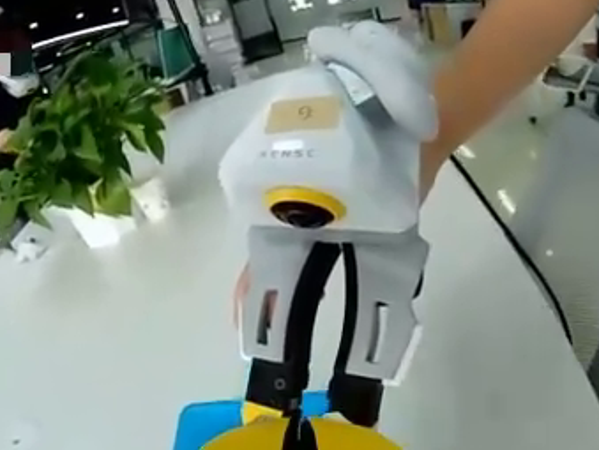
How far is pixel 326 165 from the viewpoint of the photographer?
113mm

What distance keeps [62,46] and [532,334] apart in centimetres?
619.5

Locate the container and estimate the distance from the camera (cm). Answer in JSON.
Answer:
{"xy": [188, 443], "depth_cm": 23.7}

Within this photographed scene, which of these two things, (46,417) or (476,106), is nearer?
(476,106)

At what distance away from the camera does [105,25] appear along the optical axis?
4.429 m

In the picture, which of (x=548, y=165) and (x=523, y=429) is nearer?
(x=523, y=429)

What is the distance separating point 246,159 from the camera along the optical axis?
0.120 m

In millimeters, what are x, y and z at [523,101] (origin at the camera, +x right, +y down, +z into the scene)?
(1932, -1105, 2691)

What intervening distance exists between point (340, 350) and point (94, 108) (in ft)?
1.781

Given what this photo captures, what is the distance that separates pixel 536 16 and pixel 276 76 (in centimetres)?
152.9

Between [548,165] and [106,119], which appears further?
[106,119]

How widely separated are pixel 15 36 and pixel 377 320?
173.9 cm

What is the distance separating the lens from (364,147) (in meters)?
0.115

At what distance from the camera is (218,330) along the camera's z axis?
1.278ft

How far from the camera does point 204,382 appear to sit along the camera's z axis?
33.5cm

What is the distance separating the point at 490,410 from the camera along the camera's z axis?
0.235 metres

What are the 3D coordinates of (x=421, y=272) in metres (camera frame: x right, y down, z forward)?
(0.053, 0.020, 0.156)

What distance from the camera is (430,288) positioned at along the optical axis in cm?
35.9
